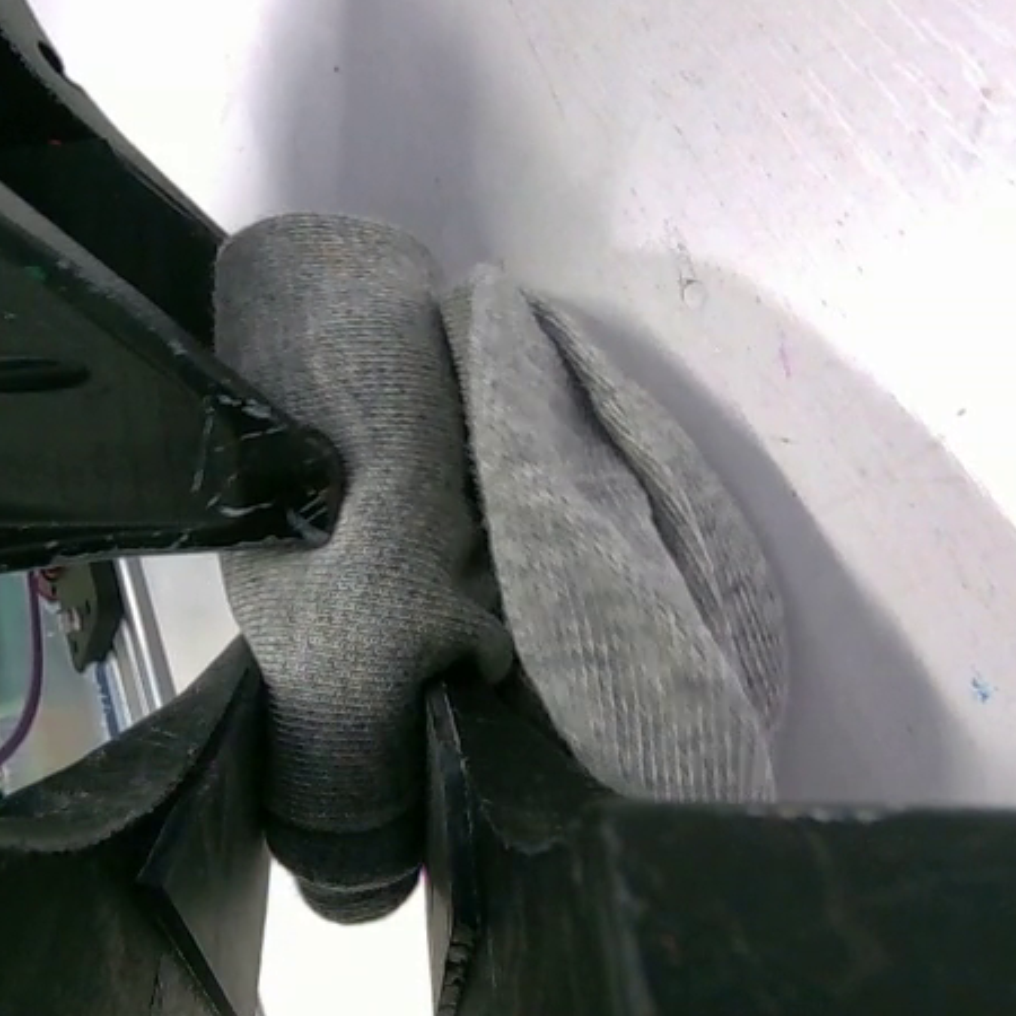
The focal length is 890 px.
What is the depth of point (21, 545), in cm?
11.0
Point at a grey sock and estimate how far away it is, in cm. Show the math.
Pixel: (355, 622)
Endpoints: (299, 217), (413, 876)
Size in the image = sqrt((413 - 299)^2 + (876 - 217)^2) = 669 px
Actual size ≈ 9.0 cm
Distance from the camera = focal length * actual size / size in the image = 890 * 9.0 / 669 = 12.0 cm
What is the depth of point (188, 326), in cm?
15.0
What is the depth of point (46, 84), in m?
0.137
